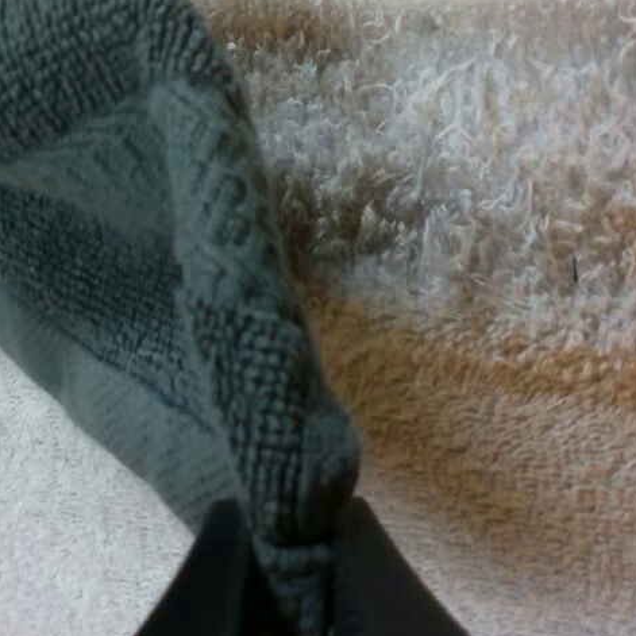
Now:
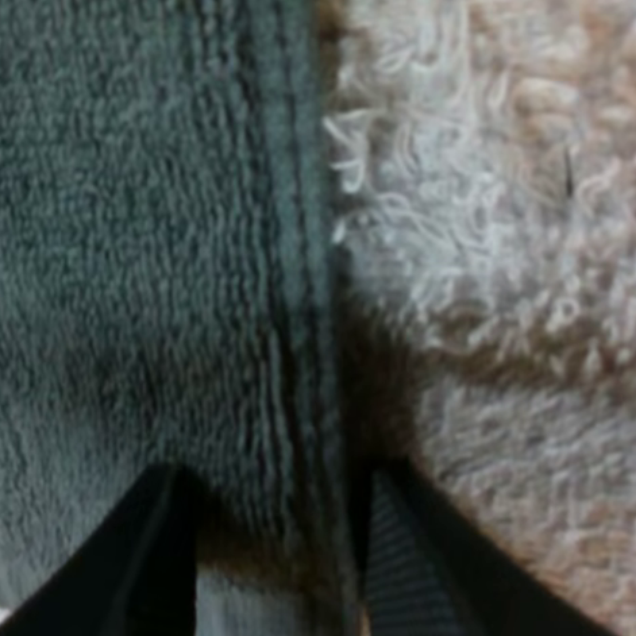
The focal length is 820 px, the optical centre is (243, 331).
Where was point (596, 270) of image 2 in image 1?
[590, 319]
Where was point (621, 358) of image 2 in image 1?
[601, 369]
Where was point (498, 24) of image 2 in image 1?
[543, 194]
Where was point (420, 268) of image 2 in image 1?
[494, 317]
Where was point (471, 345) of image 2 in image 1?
[520, 362]
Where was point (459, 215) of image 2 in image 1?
[516, 288]
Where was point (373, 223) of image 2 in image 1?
[469, 291]
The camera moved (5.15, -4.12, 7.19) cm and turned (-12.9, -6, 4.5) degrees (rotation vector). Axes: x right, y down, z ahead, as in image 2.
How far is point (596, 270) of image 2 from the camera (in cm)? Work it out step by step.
Match in image 1: (590, 319)
Lens distortion: small
Without the rotation = (590, 319) rotated by (12.9, 6, -4.5) degrees = (701, 91)
Disparity in y = 91 − 270 = -179 px
Pixels from centre = 91 − 331 = -240 px
Depth = (focal length × move down − pixels from centre × move ahead) ÷ disparity = (820 × (-4.12) − (-240) × 7.19) ÷ (-179) = (-3378.4 − (-1725.6)) ÷ (-179) = -1652.8 ÷ (-179) = 9.2 cm
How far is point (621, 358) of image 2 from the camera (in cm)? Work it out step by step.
Match in image 1: (601, 369)
Lens distortion: small
Without the rotation = (601, 369) rotated by (12.9, 6, -4.5) degrees = (712, 146)
Disparity in y = 146 − 358 = -212 px
Pixels from centre = 146 − 331 = -185 px
Depth = (focal length × move down − pixels from centre × move ahead) ÷ disparity = (820 × (-4.12) − (-185) × 7.19) ÷ (-212) = (-3378.4 − (-1330.15)) ÷ (-212) = -2048.25 ÷ (-212) = 9.7 cm
